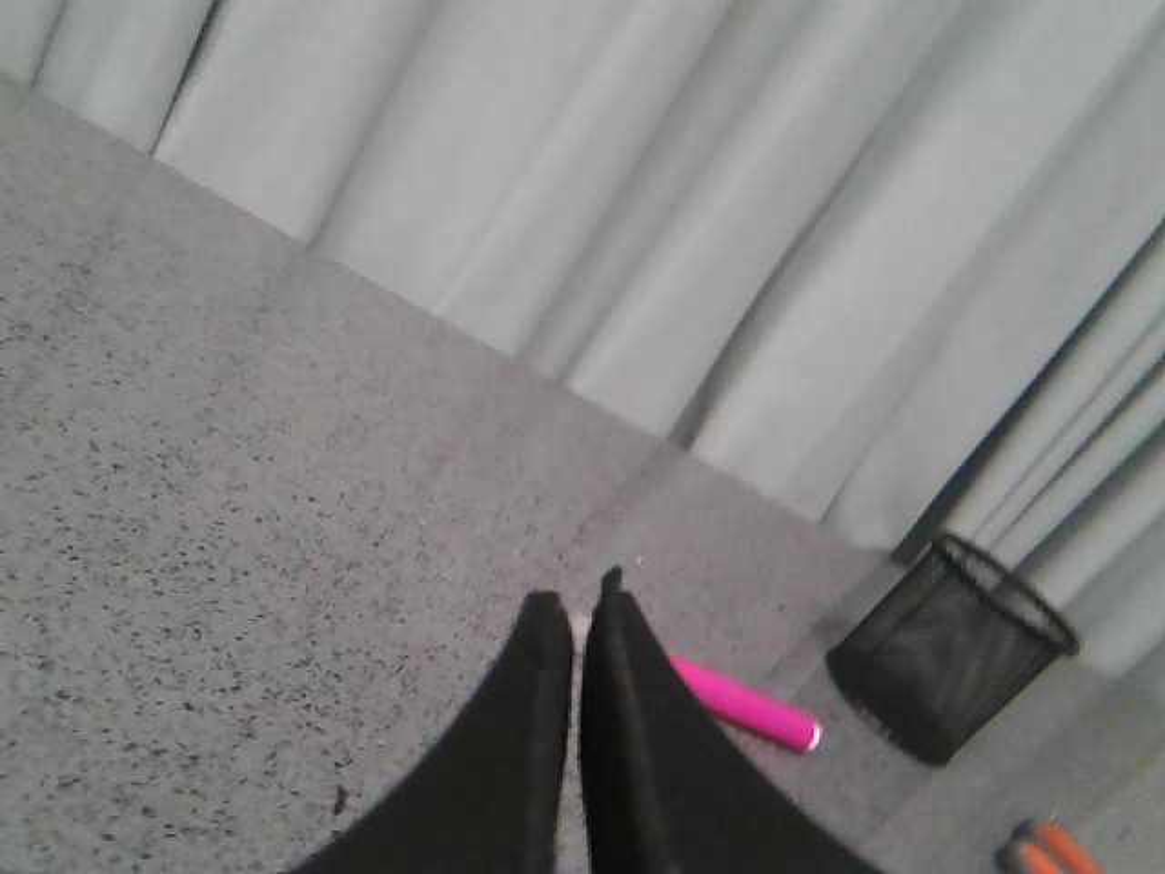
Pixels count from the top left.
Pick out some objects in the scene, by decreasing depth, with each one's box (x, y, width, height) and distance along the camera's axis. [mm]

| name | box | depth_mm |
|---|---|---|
| white curtain | [0, 0, 1165, 672] | 623 |
| black mesh pen holder | [826, 534, 253, 231] | 449 |
| pink marker | [668, 654, 155, 98] | 399 |

